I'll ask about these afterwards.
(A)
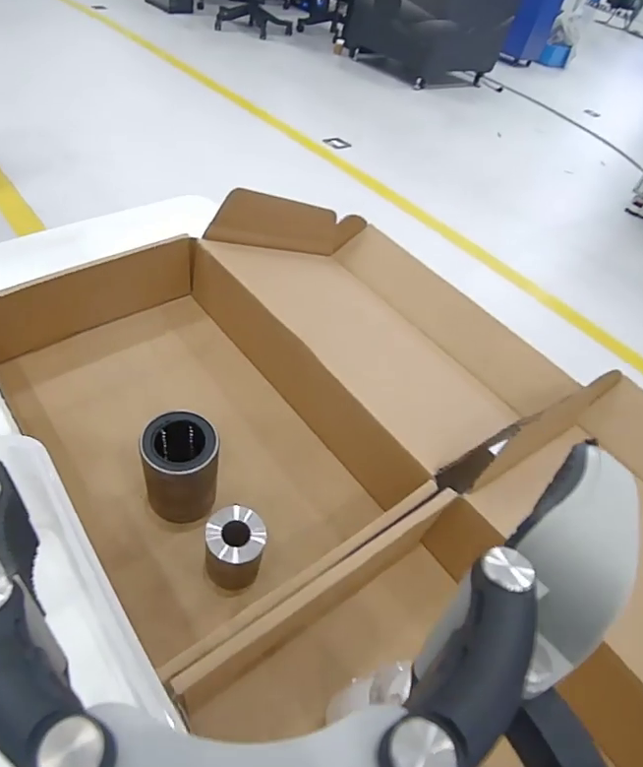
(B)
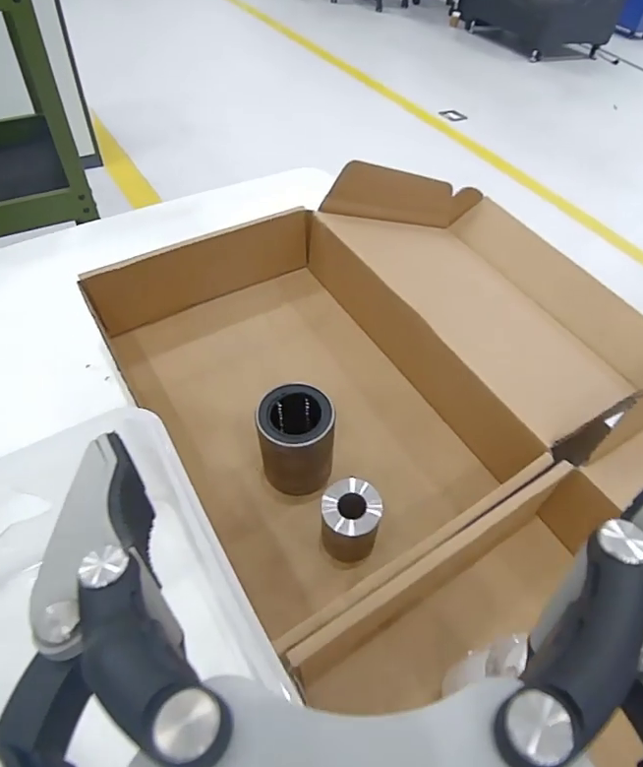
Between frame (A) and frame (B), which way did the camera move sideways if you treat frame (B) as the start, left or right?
right
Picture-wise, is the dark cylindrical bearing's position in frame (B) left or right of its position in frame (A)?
right
